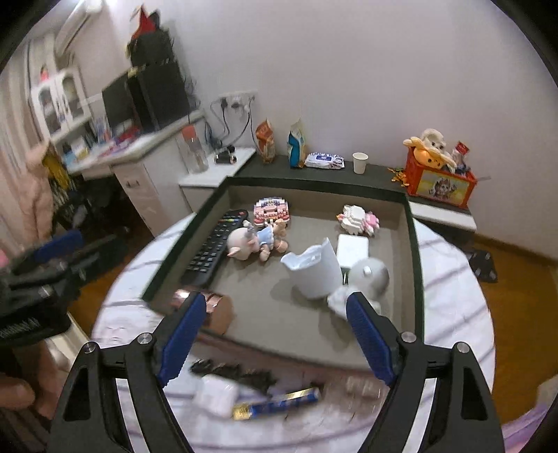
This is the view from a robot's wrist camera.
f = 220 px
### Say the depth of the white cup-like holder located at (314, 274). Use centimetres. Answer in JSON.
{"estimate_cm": 20.4}

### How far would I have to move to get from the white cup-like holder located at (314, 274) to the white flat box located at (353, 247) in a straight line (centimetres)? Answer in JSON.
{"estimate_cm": 7.2}

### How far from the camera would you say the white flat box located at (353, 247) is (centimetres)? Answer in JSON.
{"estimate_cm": 24.4}

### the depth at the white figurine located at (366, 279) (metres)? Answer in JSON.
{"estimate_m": 0.181}

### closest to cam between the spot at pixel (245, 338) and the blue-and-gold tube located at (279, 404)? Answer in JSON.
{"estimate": "blue-and-gold tube located at (279, 404)"}

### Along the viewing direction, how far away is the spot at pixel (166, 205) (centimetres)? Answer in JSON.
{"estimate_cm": 99.9}

